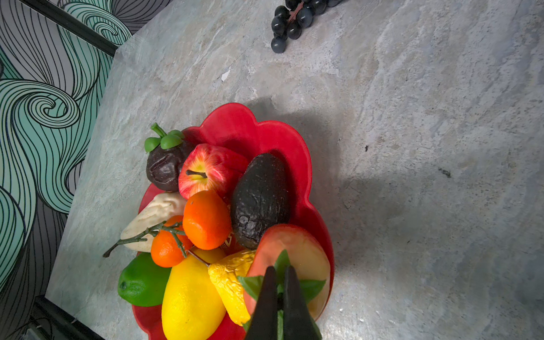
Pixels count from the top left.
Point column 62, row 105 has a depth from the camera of 57 cm.
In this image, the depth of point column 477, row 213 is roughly 13 cm.
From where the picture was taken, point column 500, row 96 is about 14 cm away.
